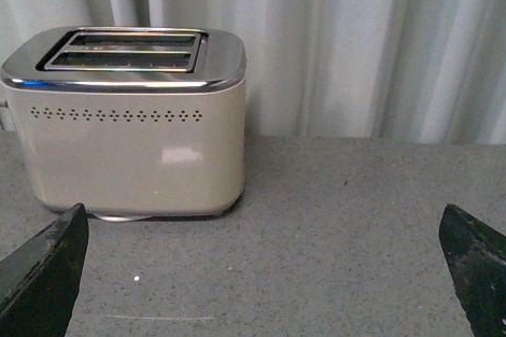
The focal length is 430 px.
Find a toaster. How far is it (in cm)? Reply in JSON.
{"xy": [128, 126], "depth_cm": 42.2}
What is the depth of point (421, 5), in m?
0.590
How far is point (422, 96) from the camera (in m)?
0.641
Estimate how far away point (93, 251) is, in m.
0.459
